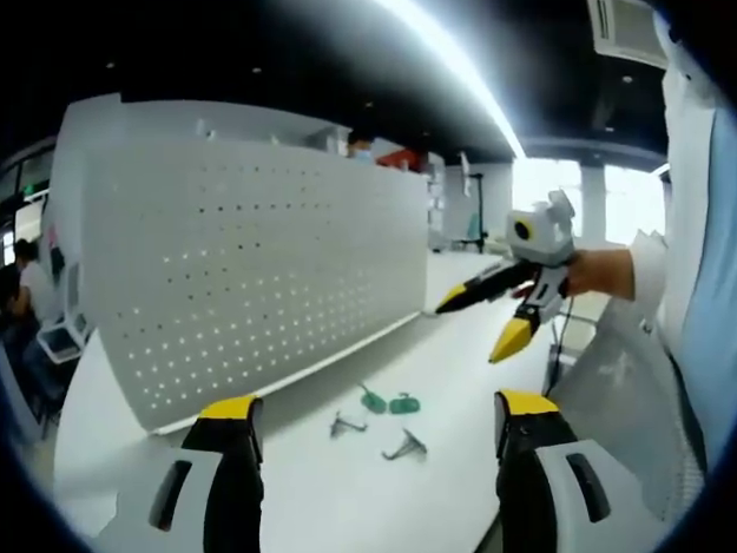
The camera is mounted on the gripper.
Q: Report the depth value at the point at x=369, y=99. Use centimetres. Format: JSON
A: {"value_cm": 283.9}
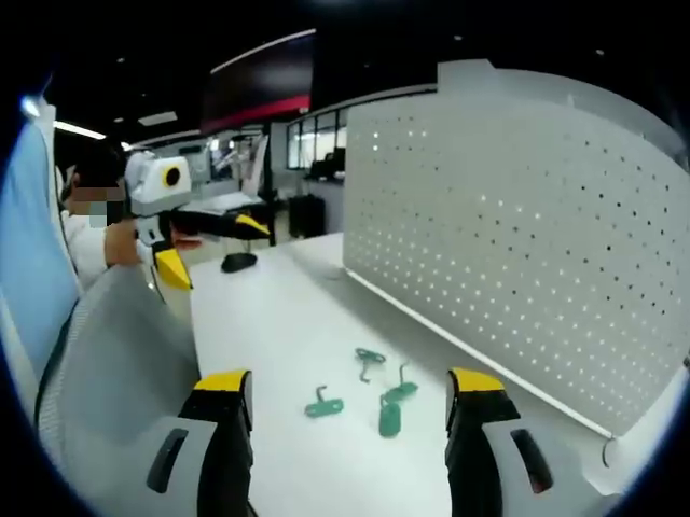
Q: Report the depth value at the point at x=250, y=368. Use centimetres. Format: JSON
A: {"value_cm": 27.2}
